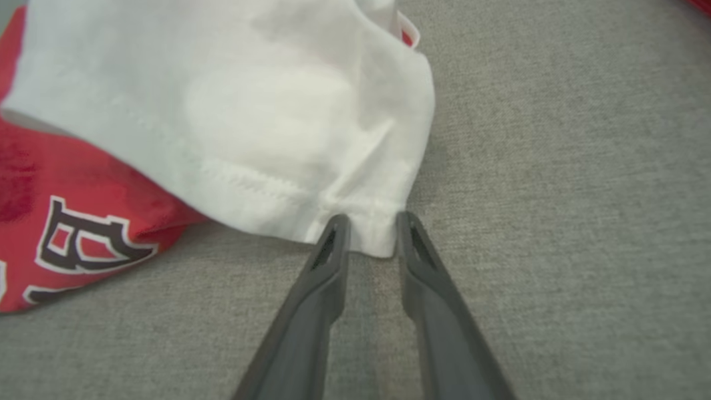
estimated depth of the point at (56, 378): 11.4 cm
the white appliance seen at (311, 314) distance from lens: not in the image
